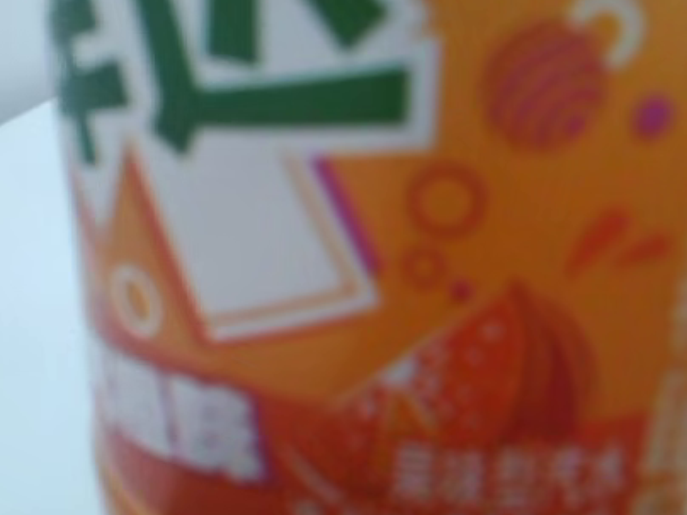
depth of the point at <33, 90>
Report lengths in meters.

Approximately 0.607 m.

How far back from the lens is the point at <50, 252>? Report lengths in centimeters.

The camera is 34.8 cm from the point at <50, 252>.

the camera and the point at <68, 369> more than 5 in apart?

yes

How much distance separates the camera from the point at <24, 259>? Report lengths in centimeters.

34.1 cm, roughly.

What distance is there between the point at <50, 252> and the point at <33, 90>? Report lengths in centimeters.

I'd say 30.0 cm.

